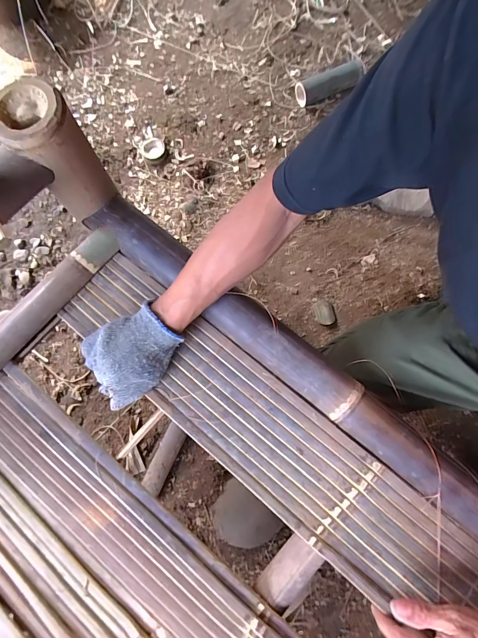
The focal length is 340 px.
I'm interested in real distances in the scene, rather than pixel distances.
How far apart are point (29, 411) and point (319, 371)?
1.317 feet

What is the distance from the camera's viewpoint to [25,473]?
44.9 cm

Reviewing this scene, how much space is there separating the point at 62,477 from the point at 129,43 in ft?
3.623

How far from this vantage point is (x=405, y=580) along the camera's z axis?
0.406 metres

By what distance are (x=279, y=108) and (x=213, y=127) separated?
0.623 feet

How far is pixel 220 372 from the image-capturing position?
1.540 ft

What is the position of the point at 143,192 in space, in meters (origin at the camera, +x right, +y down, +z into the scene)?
(-0.246, -0.324, 0.864)

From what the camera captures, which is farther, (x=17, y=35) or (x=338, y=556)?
(x=17, y=35)

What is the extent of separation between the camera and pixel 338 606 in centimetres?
68.8

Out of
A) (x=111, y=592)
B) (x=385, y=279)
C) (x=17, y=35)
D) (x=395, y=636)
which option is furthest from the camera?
(x=17, y=35)

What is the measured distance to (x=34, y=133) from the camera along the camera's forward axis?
356 mm

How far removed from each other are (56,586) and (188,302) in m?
0.385

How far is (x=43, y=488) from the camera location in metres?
0.443

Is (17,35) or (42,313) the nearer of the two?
(42,313)

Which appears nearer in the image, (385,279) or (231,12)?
(385,279)

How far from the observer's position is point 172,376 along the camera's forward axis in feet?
1.542

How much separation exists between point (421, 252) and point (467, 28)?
2.281 ft

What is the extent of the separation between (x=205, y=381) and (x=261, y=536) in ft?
1.463

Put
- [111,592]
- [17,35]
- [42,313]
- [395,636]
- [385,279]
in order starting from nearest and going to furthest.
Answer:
[395,636] → [111,592] → [42,313] → [385,279] → [17,35]

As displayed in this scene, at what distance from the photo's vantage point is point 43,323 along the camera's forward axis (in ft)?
1.617

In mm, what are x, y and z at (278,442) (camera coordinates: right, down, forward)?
(52, 161, 441)

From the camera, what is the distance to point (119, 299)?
50.1 cm

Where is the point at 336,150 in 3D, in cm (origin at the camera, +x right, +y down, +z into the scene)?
(9.0, -15.5, 31.0)
